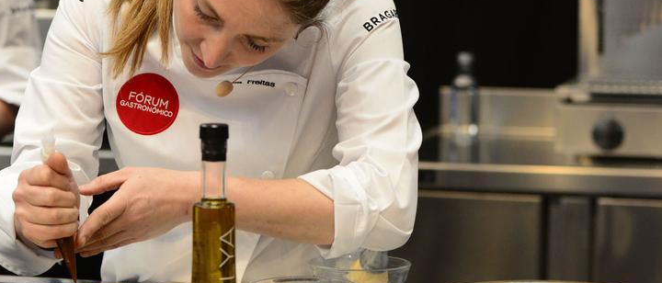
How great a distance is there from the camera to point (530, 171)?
10.6ft

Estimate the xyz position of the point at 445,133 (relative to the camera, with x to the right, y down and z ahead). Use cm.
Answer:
(33, -2, 392)

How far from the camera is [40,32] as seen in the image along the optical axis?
11.6 feet

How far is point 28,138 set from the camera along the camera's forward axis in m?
1.81

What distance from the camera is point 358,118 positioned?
181 centimetres

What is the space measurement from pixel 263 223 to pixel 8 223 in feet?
1.06

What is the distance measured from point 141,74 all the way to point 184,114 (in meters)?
0.08

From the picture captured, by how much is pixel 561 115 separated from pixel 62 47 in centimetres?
186

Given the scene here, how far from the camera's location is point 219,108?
1907 mm

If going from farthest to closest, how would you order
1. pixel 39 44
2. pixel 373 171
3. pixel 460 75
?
pixel 460 75 → pixel 39 44 → pixel 373 171

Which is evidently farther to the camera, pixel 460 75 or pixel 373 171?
pixel 460 75

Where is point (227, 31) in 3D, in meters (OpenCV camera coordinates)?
(-0.12, -0.13, 1.58)

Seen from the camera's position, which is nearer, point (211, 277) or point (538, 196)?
point (211, 277)

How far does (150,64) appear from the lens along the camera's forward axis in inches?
74.5

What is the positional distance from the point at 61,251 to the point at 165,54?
341 mm

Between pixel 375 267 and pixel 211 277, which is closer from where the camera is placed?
pixel 211 277

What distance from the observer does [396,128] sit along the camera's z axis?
1.79 m

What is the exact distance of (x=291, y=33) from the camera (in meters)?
1.63

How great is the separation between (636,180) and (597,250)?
191mm

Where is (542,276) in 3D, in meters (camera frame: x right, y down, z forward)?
(0.51, 0.32, 3.31)

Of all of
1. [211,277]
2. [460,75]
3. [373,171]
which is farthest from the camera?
[460,75]

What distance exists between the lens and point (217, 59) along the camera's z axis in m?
1.60

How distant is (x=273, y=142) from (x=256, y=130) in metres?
0.03
